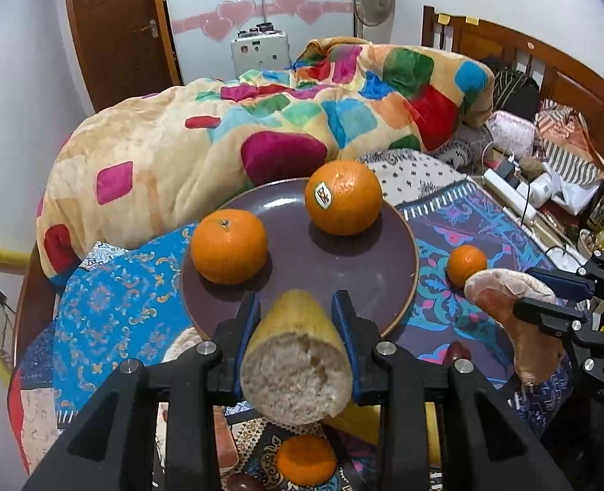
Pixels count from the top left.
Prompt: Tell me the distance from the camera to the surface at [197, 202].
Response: roughly 402 mm

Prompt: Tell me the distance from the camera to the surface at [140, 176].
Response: roughly 404 mm

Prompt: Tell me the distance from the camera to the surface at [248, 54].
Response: roughly 1266 mm

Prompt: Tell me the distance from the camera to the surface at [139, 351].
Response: roughly 177 mm

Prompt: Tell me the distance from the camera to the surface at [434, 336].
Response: roughly 168 mm

